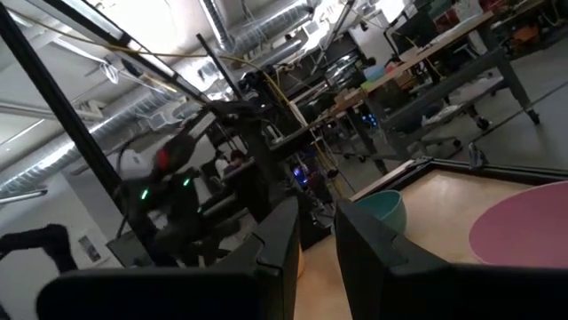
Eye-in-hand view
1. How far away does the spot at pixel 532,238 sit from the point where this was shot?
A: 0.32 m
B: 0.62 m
A
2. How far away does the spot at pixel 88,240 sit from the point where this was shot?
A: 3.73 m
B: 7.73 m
A
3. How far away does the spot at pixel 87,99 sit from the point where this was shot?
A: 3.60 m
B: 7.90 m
A
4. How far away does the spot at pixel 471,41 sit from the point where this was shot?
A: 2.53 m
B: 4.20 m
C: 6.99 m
A
